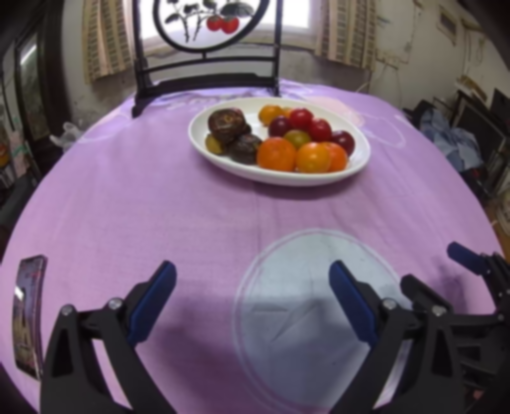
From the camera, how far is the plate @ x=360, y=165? approximately 0.186 m
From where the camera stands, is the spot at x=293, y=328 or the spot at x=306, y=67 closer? the spot at x=293, y=328
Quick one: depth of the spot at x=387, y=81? approximately 0.800 m
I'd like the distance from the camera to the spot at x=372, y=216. approximately 0.188 m
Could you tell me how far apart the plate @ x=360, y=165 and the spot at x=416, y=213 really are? approximately 0.114 m
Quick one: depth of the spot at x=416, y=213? approximately 0.193 m
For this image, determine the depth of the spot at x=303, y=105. approximately 0.325 m
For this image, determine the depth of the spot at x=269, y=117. approximately 0.283 m
